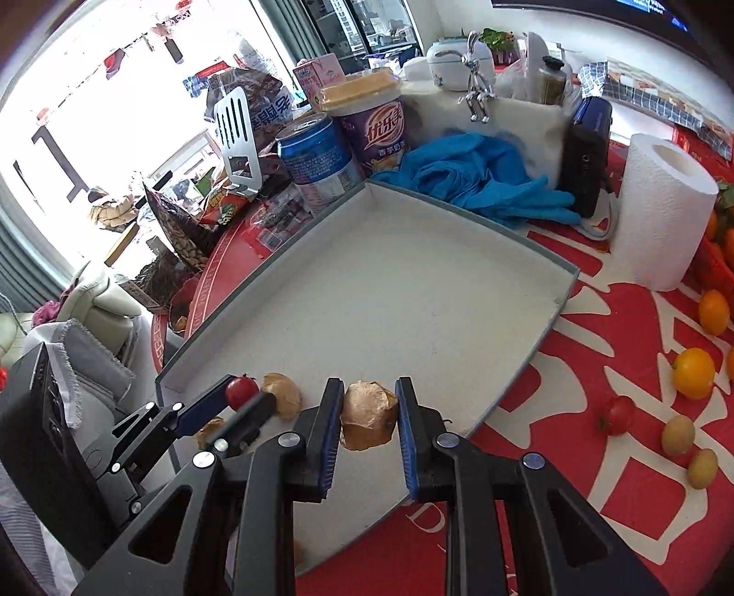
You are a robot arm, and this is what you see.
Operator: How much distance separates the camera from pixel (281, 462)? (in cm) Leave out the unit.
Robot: 6.6
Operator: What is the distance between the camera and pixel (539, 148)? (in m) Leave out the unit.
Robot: 0.174
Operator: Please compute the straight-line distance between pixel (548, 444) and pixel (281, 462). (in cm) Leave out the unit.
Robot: 14.1
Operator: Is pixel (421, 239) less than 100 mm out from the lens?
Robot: No.
